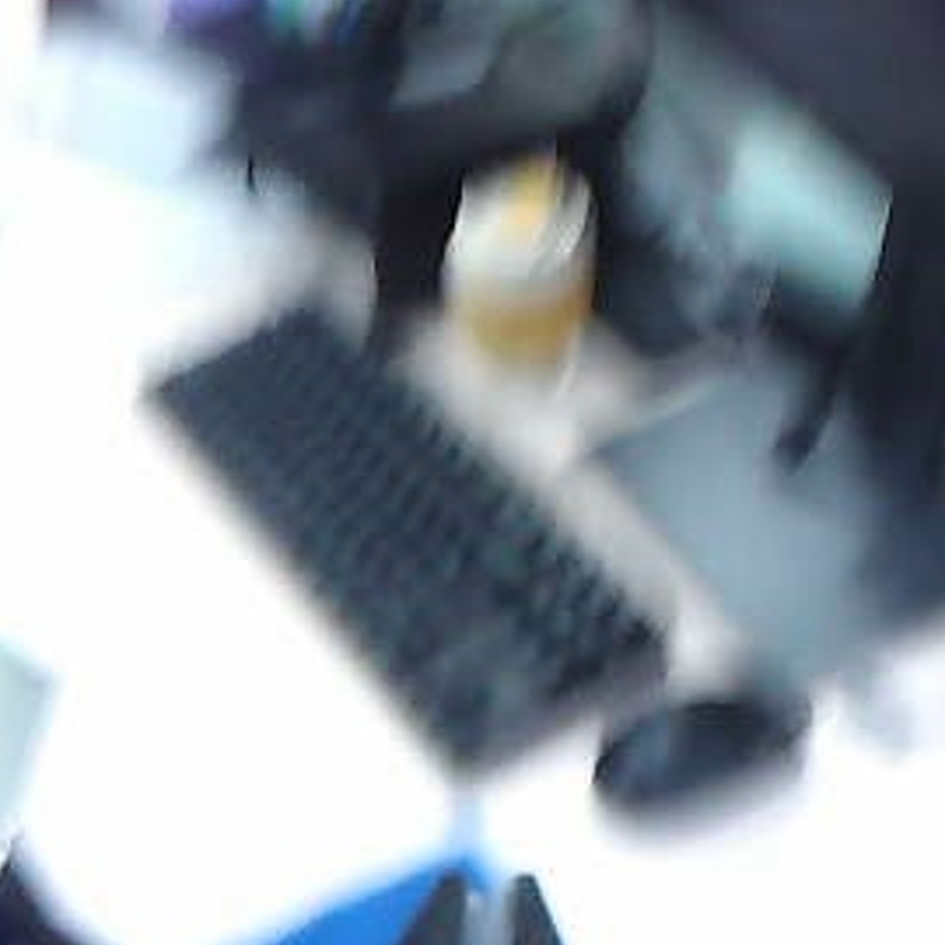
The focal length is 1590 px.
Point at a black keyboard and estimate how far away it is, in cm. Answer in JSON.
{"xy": [491, 628], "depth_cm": 80.5}
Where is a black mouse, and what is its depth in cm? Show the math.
Location: (701, 743)
Edges: (595, 784), (804, 704)
Size in the image = sqrt((804 - 595)^2 + (784 - 704)^2) = 224 px
True size: about 11.3 cm
Depth = focal length * true size / size in the image = 1590 * 11.3 / 224 = 80.2 cm
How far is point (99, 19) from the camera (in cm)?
125.3
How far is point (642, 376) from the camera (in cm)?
101.7
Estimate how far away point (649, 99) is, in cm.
110.7
